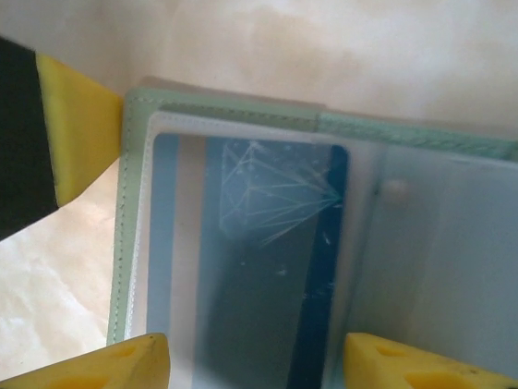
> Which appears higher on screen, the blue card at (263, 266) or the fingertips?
the blue card at (263, 266)
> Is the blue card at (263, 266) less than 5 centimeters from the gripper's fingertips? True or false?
true
